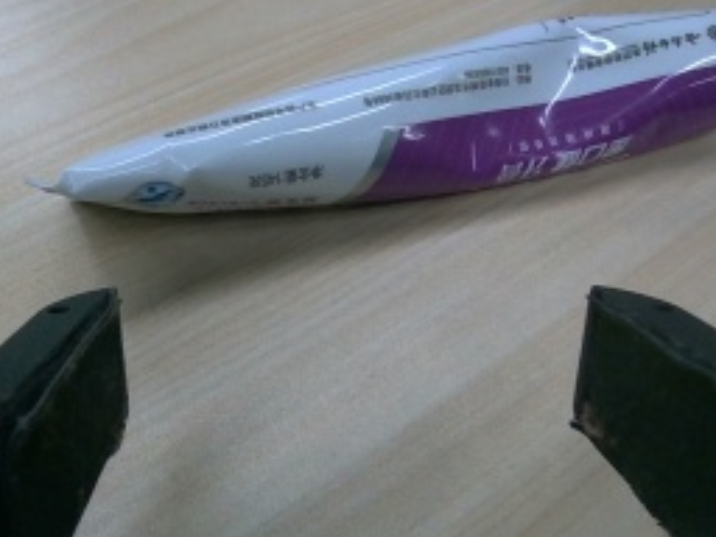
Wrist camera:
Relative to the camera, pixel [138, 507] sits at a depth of 4.5 inches.
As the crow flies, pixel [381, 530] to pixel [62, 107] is 5.6 inches.
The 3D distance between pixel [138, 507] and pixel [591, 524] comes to 3.4 inches.
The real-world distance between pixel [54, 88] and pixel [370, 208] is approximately 4.0 inches.
